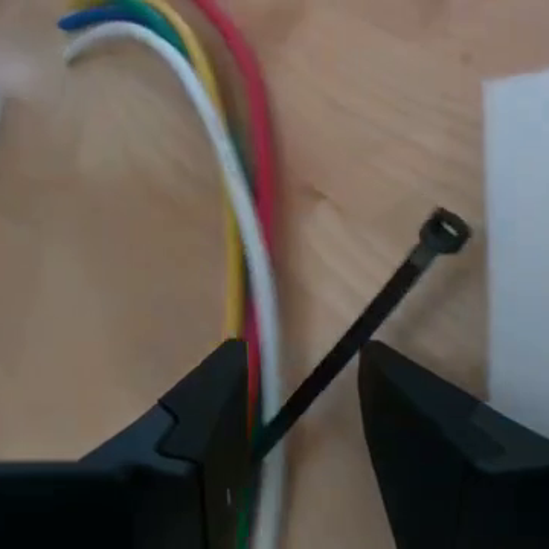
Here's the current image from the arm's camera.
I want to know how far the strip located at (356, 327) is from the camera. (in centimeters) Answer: 10.7
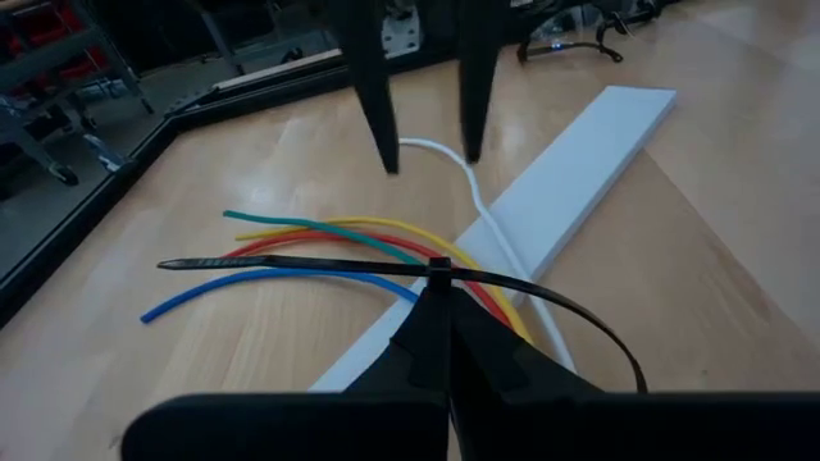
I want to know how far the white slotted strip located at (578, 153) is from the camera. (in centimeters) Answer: 27.6
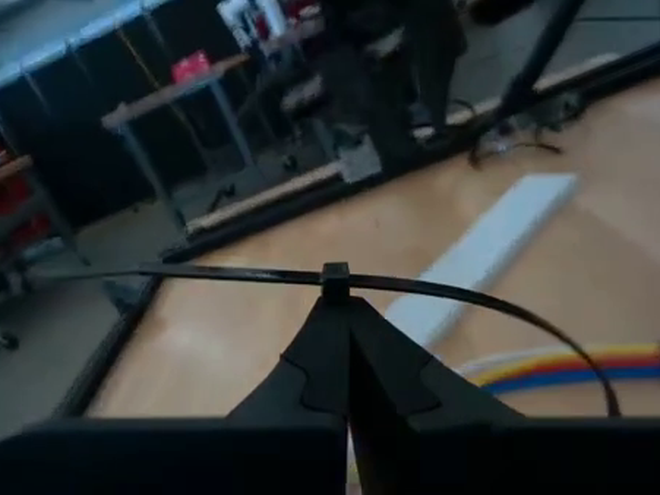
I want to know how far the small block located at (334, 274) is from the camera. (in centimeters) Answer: 10.7
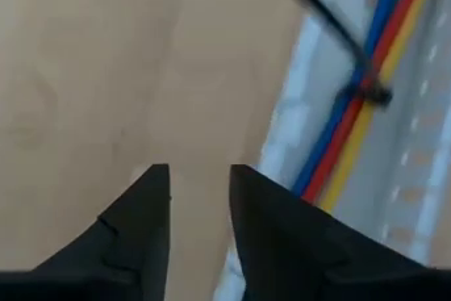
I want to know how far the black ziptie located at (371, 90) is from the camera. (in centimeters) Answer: 16.9
